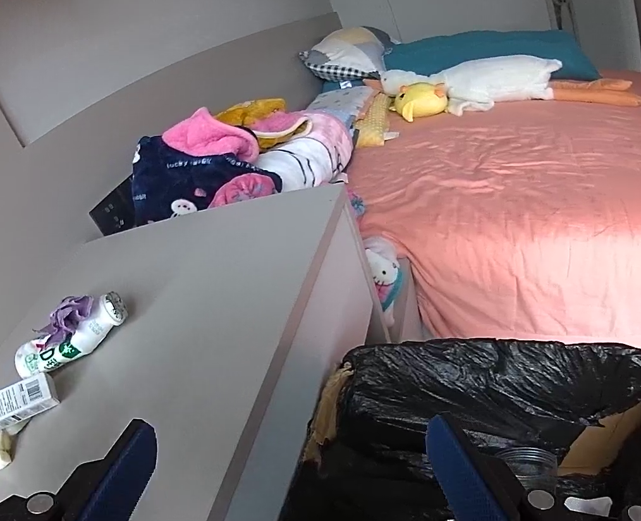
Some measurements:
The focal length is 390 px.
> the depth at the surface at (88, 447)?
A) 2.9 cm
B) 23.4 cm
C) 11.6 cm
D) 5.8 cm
B
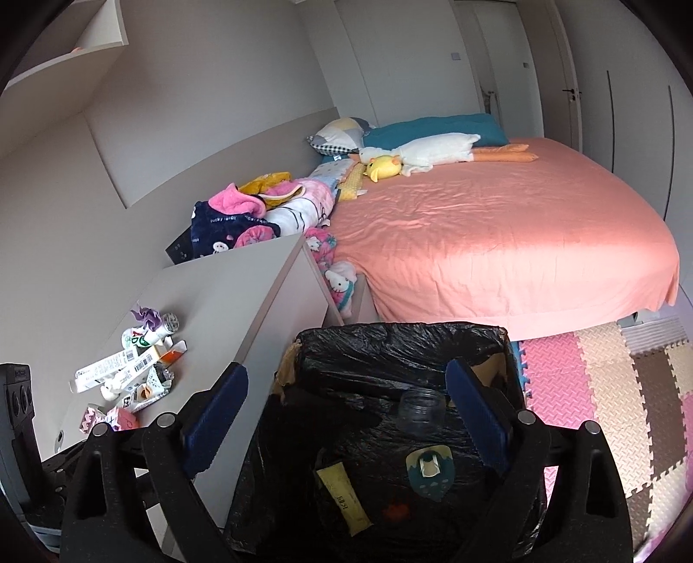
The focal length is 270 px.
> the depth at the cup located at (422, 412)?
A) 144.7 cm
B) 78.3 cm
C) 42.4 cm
C
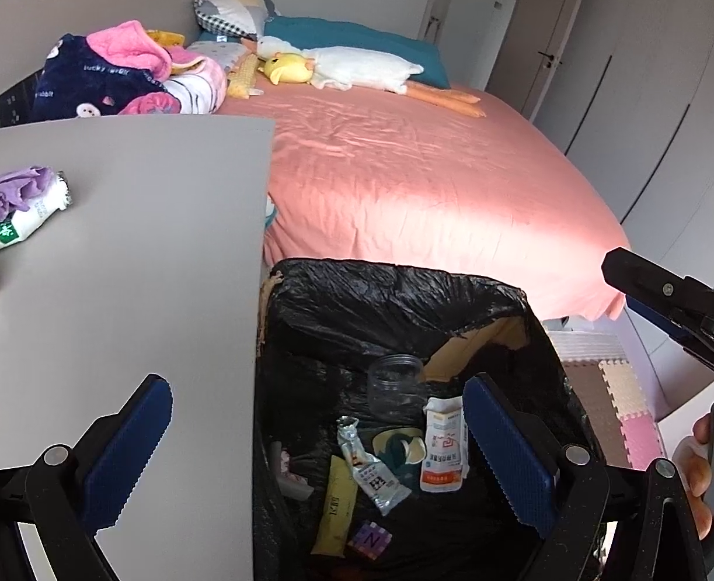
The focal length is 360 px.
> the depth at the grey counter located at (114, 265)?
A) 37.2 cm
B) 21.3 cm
B
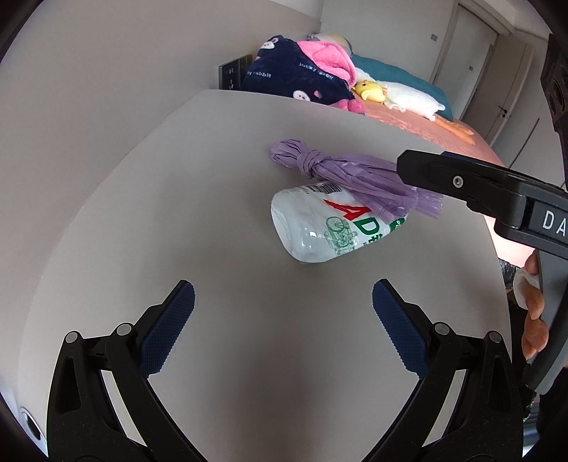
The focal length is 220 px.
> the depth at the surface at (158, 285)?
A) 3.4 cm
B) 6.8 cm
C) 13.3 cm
C
